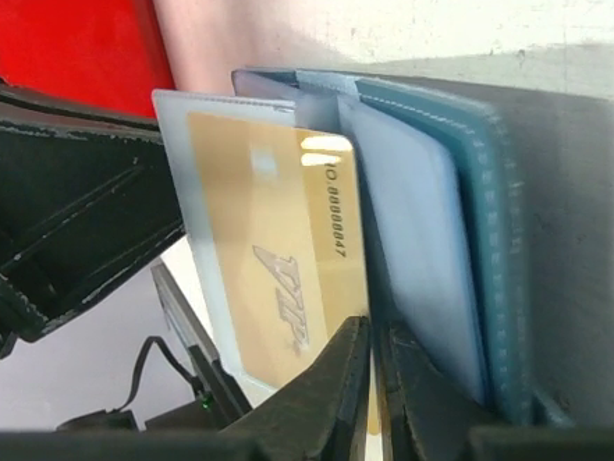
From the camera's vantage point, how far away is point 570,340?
9.2cm

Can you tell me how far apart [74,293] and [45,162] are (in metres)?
0.040

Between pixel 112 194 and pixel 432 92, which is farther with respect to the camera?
pixel 112 194

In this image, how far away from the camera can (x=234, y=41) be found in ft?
0.694

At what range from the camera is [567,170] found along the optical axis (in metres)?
0.083

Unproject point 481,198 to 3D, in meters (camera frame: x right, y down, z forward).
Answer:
(0.027, -0.005, 0.090)

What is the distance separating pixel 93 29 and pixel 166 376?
60.0 centimetres

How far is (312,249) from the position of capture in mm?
148

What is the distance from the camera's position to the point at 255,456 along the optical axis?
0.038 m

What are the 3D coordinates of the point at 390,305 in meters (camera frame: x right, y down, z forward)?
(0.020, 0.017, 0.138)

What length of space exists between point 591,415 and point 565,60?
2.22 inches

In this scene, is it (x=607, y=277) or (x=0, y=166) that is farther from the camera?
(x=0, y=166)

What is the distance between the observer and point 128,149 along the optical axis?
18.9cm

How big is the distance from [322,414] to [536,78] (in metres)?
0.057

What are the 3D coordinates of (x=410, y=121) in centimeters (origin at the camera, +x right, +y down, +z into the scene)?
(1.9, -1.9, 10.7)

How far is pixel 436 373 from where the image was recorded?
101 mm

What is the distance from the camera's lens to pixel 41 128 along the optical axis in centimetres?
17.9

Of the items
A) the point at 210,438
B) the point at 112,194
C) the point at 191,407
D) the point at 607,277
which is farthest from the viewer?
the point at 191,407

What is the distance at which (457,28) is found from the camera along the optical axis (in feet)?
0.322

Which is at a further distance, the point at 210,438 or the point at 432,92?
the point at 432,92

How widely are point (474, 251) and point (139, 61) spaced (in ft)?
0.862

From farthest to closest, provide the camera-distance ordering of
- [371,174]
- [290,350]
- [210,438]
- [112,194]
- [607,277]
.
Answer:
[112,194] > [290,350] > [371,174] > [607,277] > [210,438]
